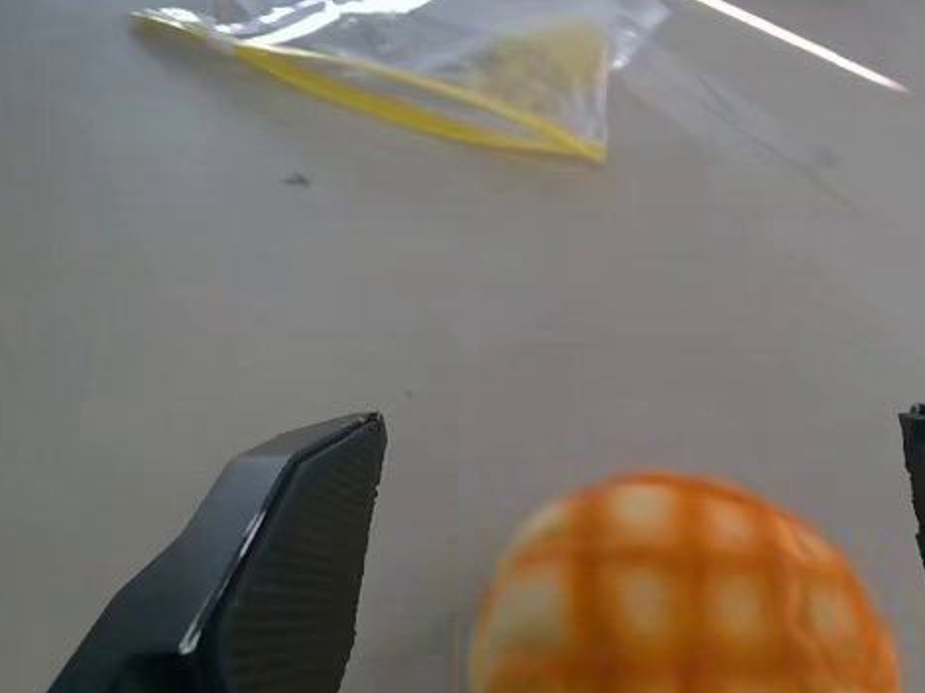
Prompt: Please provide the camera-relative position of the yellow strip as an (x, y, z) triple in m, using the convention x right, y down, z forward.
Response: (-0.122, -0.126, 0.320)

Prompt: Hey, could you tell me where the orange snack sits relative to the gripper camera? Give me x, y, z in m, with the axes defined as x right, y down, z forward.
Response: (0.020, 0.054, 0.141)

